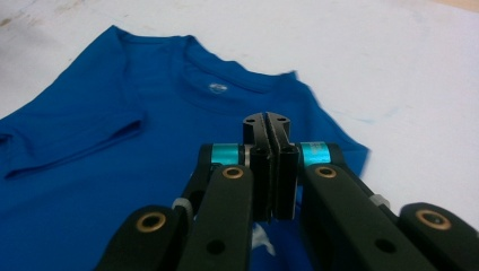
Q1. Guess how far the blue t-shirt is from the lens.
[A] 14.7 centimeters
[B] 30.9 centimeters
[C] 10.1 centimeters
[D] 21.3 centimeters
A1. [D]

